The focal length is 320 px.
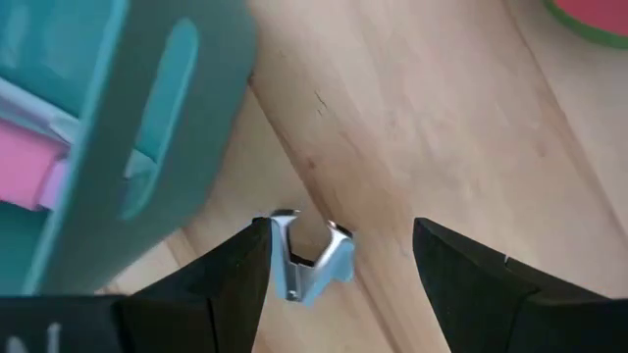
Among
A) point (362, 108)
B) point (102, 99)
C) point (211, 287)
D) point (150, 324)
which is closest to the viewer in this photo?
point (150, 324)

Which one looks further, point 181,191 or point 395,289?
point 395,289

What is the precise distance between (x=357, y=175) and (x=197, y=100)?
91mm

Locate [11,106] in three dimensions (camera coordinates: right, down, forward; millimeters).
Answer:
(-175, -42, 181)

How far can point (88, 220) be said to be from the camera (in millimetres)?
95

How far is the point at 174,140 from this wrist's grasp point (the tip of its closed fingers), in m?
0.076

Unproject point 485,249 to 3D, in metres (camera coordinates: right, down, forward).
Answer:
(0.043, 0.018, 0.081)

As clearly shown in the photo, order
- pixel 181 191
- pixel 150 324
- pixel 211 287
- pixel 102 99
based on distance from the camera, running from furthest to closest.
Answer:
pixel 181 191 > pixel 102 99 > pixel 211 287 > pixel 150 324

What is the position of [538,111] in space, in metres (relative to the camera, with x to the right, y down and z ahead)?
(0.116, -0.036, 0.165)

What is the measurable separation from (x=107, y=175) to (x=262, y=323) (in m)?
0.134

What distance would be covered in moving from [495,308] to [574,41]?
0.542ft

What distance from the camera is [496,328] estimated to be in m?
0.066

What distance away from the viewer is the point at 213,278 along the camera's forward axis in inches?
2.54

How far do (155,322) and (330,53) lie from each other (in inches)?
6.38

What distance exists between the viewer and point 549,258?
0.556 feet

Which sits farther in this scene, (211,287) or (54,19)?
(54,19)

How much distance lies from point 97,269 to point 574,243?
8.73 inches

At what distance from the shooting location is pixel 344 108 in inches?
6.92

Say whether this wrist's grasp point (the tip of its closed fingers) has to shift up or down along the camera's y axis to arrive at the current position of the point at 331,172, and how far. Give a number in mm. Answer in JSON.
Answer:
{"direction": "up", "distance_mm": 23}

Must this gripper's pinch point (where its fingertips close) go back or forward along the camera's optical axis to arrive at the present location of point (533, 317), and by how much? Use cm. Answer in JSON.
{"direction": "back", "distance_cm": 5.3}

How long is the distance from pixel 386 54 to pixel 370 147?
51 millimetres

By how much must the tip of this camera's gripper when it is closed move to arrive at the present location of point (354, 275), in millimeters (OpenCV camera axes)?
(12, 36, 73)

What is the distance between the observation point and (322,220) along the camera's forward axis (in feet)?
0.597

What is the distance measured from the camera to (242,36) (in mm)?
153

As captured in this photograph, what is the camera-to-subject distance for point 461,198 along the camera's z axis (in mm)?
172

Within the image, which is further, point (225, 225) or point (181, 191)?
point (225, 225)

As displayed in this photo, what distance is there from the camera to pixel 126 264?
130mm
